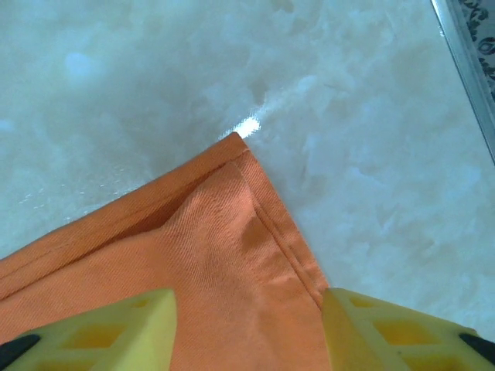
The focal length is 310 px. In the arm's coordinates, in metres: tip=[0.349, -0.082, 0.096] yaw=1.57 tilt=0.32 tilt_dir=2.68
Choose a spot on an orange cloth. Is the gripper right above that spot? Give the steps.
Orange cloth: pixel (209, 232)
Where the gripper would land: (226, 227)
Error right in the image ≈ -0.010 m
Error up in the image ≈ -0.002 m
Image right, in the arm's axes = (cos(yaw), sin(yaw)) = (cos(1.57), sin(1.57)) = (0.001, 1.000)
Image up, in the arm's axes = (-sin(yaw), cos(yaw)) = (-1.000, 0.001)
Move = error right * image right + error up * image up = -0.010 * (0.001, 1.000) + (-0.002) * (-1.000, 0.001) = (0.002, -0.010) m
Target = tip + move = (0.349, -0.082) + (0.002, -0.010) = (0.351, -0.092) m
Length of the move = sqrt(0.002^2 + (-0.010)^2) = 0.010 m
Lined up (within 0.02 m)? 0.010 < 0.02, so yes
